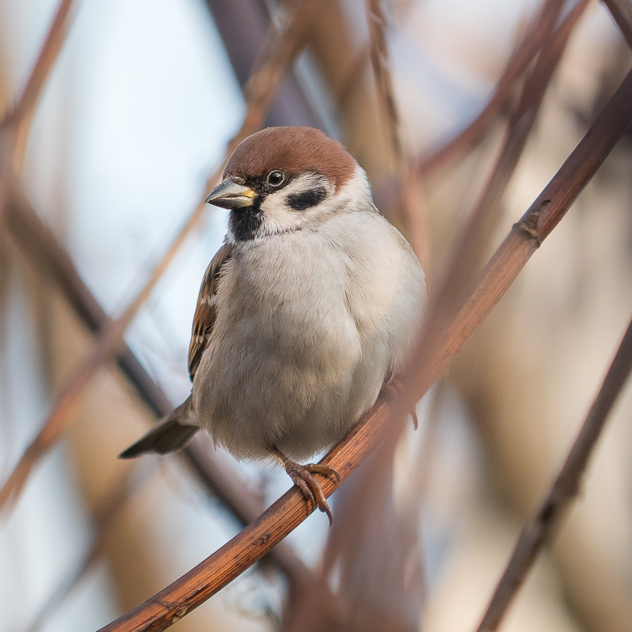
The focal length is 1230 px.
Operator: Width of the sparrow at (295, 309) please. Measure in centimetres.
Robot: 6.1 cm
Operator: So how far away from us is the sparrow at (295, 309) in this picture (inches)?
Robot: 13.0 in
